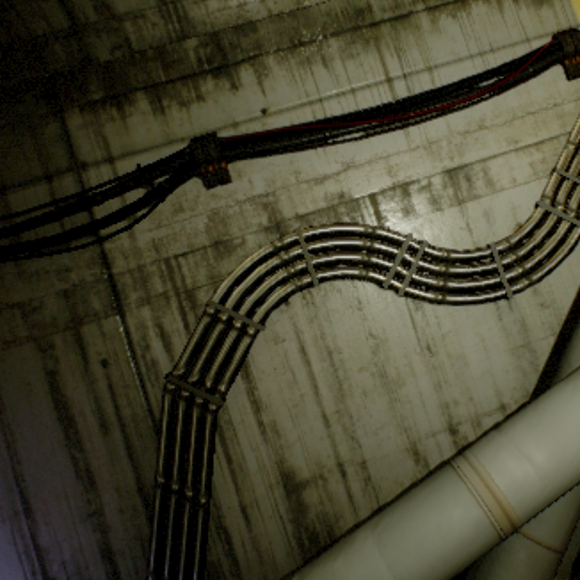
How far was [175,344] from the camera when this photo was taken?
14.3ft

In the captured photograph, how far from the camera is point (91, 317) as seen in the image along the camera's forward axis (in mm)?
4377

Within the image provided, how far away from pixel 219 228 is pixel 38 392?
1721 millimetres

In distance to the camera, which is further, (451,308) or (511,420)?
(451,308)

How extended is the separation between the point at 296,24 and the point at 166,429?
10.5 feet

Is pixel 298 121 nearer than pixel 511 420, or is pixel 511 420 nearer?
pixel 511 420

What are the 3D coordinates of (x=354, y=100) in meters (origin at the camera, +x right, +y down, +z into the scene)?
(0.52, -1.50, 4.34)

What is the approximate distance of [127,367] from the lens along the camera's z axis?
4360 millimetres

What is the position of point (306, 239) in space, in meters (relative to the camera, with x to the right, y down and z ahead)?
(0.15, -0.39, 4.26)

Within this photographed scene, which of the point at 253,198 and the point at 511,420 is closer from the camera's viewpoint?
the point at 511,420

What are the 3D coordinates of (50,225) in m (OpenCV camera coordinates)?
(-1.72, -0.50, 4.40)

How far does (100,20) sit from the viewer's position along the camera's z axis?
14.1 ft

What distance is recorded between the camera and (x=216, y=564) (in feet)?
14.1

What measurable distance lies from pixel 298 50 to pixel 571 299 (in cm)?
291

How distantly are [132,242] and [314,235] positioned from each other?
4.39ft

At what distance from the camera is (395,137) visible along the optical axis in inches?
170

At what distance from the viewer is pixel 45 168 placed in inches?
174

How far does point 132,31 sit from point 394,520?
387cm

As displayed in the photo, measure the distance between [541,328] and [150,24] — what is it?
3801mm

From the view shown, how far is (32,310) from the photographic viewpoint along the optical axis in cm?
439

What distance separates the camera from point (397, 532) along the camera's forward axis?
313cm
